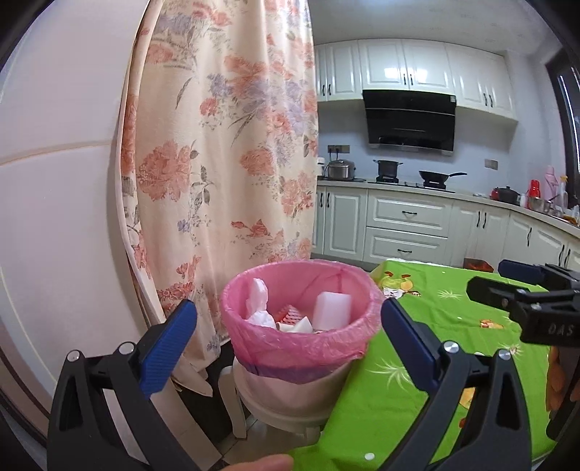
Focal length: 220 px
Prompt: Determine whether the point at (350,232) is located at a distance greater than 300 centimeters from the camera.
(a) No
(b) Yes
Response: a

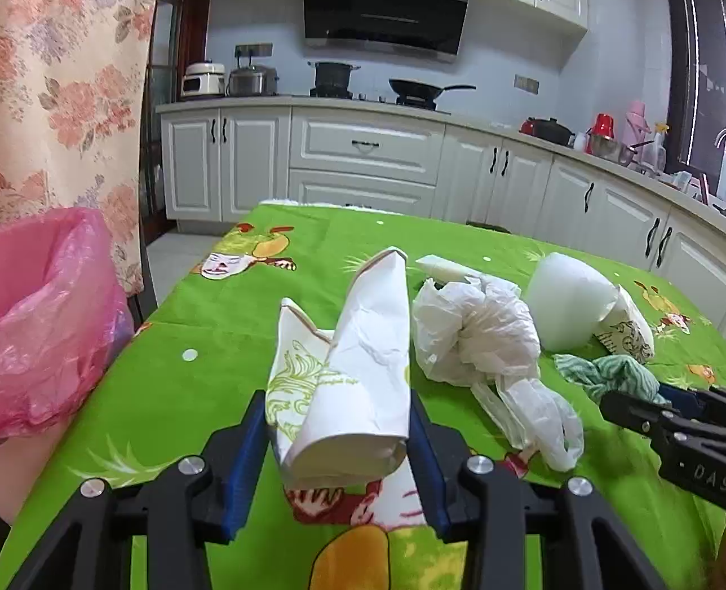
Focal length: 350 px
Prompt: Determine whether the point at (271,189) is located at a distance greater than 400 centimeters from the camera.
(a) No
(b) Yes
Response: a

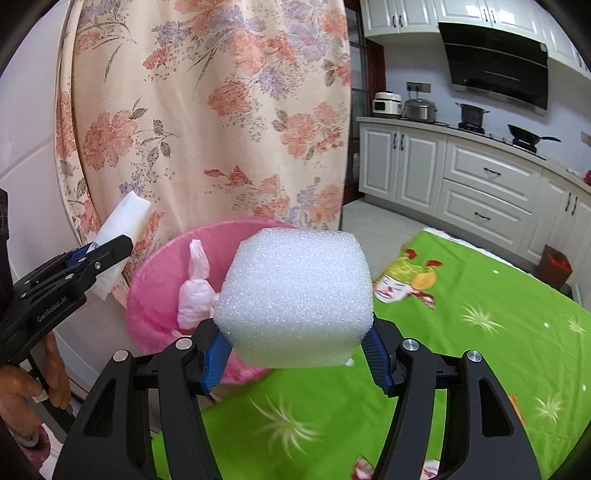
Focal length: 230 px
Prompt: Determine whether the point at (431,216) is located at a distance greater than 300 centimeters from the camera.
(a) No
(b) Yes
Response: a

